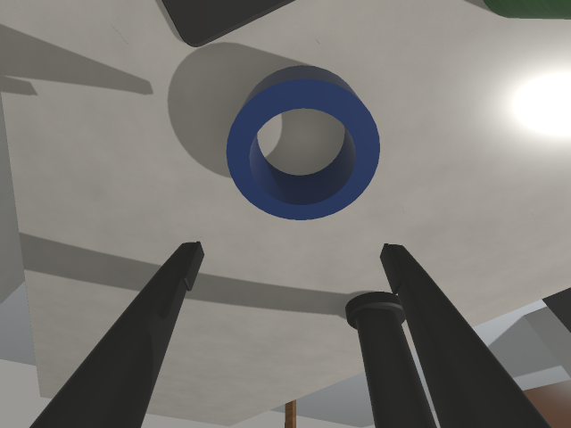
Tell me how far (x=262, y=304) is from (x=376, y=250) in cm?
20.0

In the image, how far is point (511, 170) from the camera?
0.227m

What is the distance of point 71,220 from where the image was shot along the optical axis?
11.17 inches

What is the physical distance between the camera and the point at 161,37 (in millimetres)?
169

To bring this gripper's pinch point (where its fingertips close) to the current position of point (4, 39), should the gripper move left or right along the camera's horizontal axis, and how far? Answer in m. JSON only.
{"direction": "left", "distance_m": 0.203}

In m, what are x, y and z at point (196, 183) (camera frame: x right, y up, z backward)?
(-0.090, 0.031, -0.246)

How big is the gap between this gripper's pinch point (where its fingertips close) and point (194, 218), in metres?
0.198

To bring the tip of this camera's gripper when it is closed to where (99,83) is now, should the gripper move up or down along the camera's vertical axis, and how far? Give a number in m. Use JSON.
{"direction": "up", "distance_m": 0.118}

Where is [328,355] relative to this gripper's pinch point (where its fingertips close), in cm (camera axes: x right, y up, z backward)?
(8.8, -28.1, -40.1)

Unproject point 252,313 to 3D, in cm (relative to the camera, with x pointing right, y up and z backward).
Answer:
(-5.6, -16.7, -40.8)

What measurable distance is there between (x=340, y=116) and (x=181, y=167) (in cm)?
15.8

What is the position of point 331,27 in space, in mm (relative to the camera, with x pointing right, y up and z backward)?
(31, 126, -163)

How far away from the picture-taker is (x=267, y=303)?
1.270 feet

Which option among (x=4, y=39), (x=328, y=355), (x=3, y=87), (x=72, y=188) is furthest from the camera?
(x=328, y=355)

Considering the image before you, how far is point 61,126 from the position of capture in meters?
0.212

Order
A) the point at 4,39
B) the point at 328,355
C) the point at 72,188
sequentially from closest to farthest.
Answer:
1. the point at 4,39
2. the point at 72,188
3. the point at 328,355

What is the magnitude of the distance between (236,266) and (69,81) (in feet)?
0.806

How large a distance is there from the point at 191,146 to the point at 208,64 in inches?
2.77

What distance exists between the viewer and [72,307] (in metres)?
0.411

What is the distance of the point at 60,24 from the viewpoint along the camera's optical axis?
0.546ft

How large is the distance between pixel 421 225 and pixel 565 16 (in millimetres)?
189

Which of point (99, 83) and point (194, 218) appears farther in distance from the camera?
point (194, 218)

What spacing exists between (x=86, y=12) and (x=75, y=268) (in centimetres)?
32.4

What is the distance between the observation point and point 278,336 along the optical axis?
46.0cm

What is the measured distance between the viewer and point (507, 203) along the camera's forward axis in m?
0.251

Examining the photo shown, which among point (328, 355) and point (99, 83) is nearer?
point (99, 83)

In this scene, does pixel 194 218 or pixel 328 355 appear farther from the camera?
pixel 328 355
